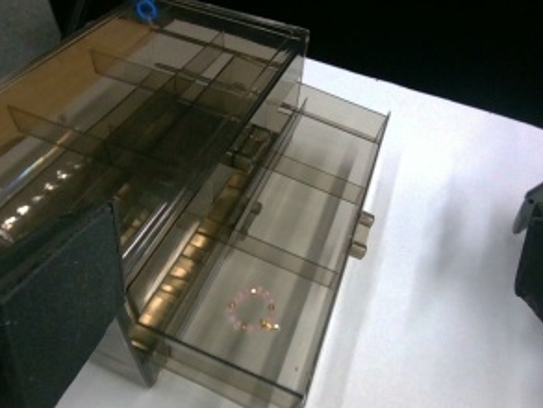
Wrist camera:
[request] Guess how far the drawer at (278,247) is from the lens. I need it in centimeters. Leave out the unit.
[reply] 27.9
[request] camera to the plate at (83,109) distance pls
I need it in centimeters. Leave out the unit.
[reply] Not in the image
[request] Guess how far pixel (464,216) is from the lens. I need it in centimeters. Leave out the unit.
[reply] 32.6
